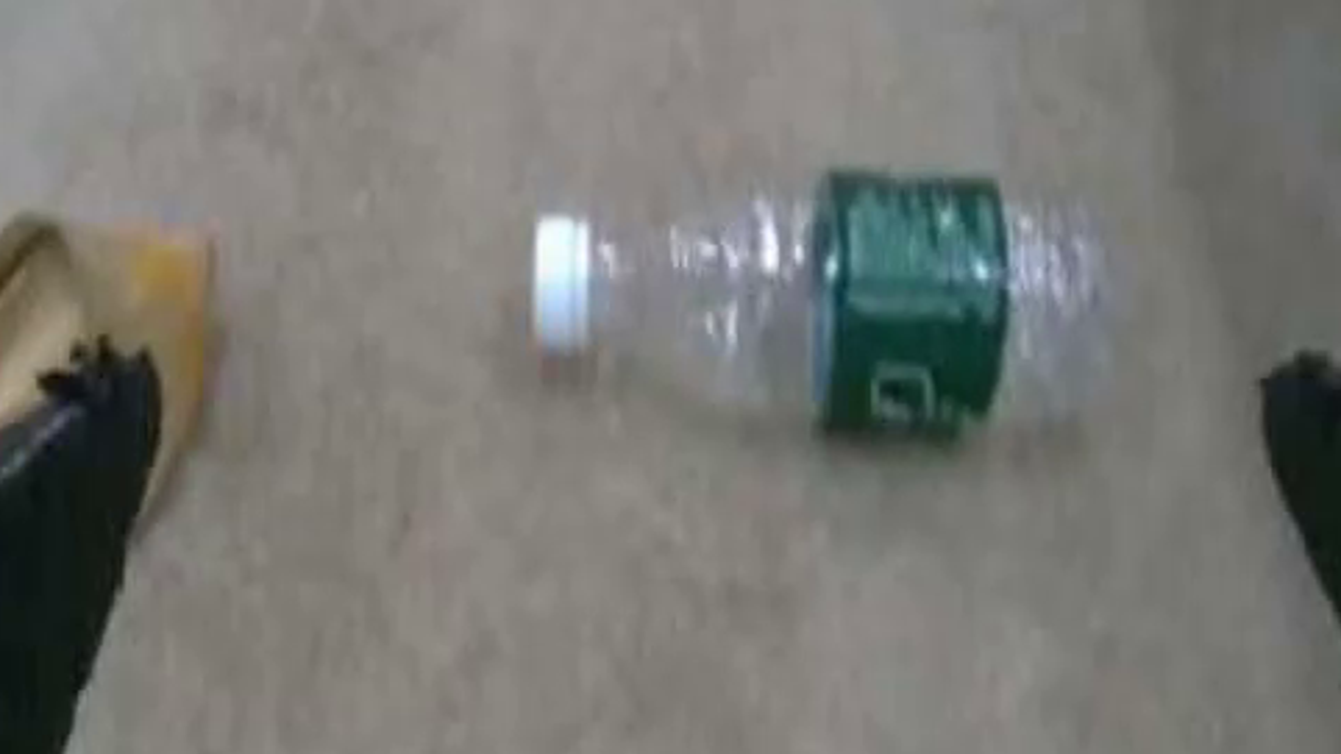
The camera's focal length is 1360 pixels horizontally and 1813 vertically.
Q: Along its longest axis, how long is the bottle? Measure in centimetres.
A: 17.2
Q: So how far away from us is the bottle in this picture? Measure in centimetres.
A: 39.7
